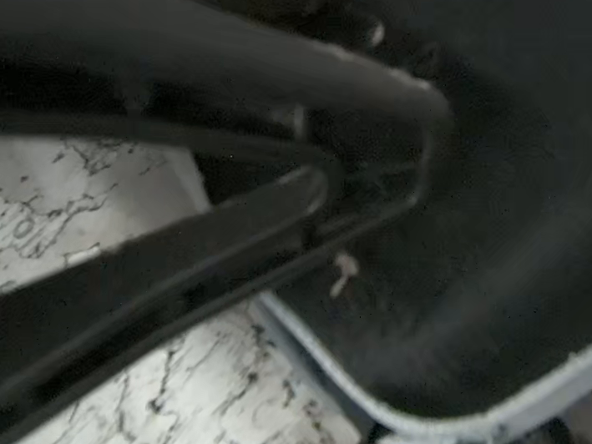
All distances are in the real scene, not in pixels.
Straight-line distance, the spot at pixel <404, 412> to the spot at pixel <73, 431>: 8 cm.
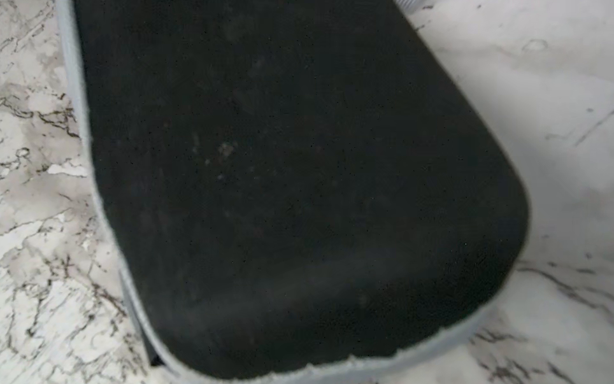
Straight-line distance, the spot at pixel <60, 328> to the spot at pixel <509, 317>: 12 cm.
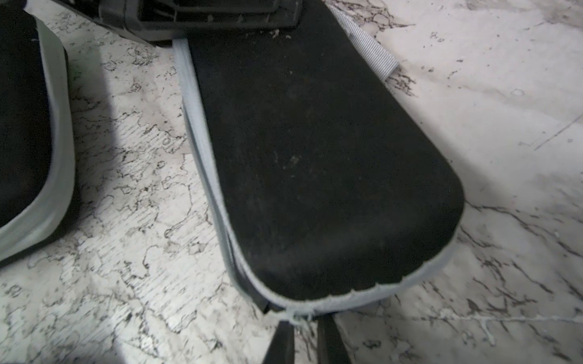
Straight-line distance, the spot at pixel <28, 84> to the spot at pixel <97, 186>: 7 cm.
